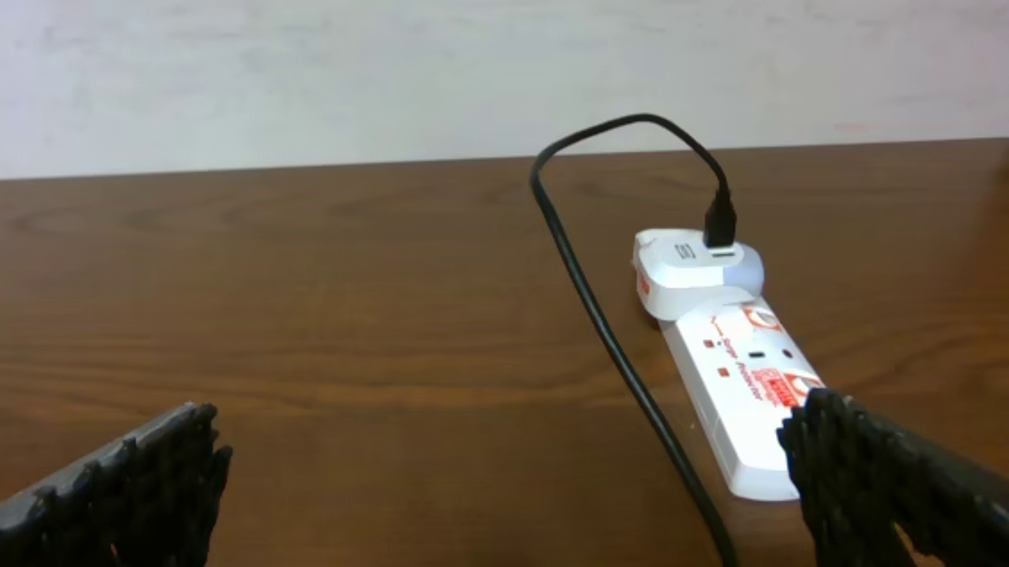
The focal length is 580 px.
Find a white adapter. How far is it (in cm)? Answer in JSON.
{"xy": [746, 371], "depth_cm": 29.7}
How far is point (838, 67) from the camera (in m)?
0.58
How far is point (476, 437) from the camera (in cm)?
30.0
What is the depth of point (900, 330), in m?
0.36
